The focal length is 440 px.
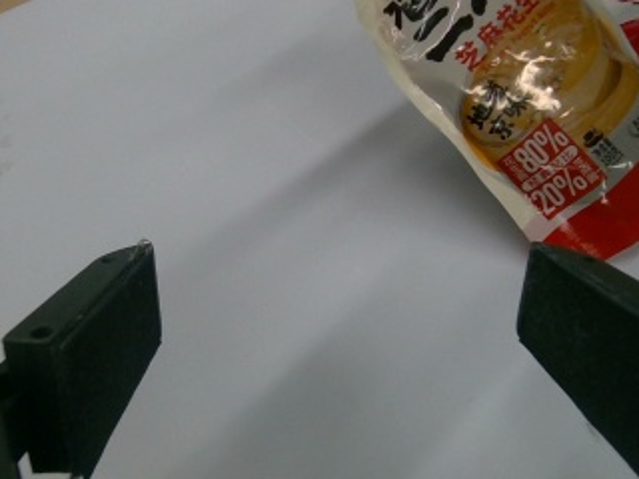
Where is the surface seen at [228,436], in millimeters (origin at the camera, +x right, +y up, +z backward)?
(-30, -65, -140)

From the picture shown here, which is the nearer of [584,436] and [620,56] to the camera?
[584,436]

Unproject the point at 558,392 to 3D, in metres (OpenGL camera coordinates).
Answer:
(0.076, -0.049, -0.142)

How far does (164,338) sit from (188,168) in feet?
0.291

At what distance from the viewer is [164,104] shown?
242 mm

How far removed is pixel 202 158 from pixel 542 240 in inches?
6.10

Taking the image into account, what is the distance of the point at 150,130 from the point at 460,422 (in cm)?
20.1

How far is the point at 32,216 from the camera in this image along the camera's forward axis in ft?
0.659

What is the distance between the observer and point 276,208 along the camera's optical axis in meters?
0.193

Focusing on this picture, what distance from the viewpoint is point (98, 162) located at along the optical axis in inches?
8.60

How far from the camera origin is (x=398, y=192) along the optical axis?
19.3 centimetres

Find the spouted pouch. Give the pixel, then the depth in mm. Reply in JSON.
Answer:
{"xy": [532, 104], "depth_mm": 163}

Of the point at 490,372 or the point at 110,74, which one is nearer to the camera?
the point at 490,372

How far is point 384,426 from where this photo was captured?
0.140 metres

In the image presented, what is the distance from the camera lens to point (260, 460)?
0.136m

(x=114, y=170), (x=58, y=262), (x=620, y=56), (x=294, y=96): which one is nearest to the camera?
(x=620, y=56)

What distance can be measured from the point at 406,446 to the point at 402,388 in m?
0.018

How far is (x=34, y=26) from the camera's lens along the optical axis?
1.006 feet
